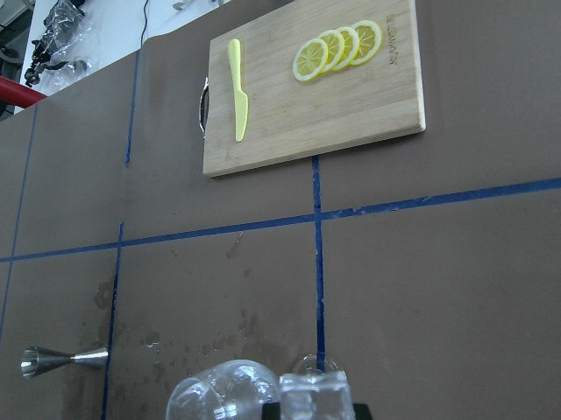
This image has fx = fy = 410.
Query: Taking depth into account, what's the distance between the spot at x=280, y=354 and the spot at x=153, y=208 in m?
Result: 0.344 m
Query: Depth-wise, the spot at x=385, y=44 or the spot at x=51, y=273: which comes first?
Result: The spot at x=385, y=44
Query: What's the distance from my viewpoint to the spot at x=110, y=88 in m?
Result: 0.857 m
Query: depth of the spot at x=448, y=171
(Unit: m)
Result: 0.437 m
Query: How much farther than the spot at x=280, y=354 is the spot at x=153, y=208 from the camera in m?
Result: 0.194 m
